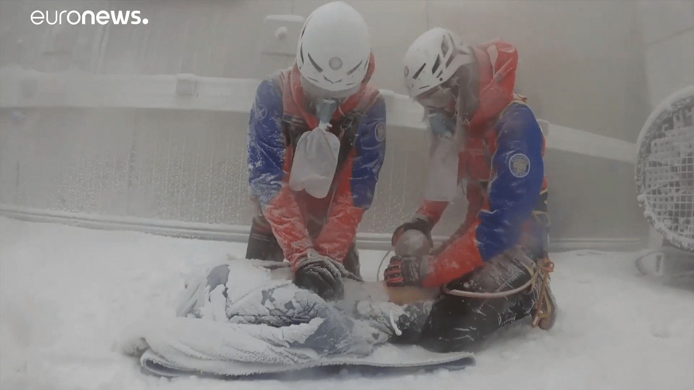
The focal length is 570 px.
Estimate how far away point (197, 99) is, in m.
1.913
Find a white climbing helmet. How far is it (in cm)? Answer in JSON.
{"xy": [433, 60], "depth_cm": 200.4}
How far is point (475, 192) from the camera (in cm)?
217.3
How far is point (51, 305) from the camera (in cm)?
172.2
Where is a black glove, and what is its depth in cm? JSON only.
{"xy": [321, 276], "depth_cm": 203.5}
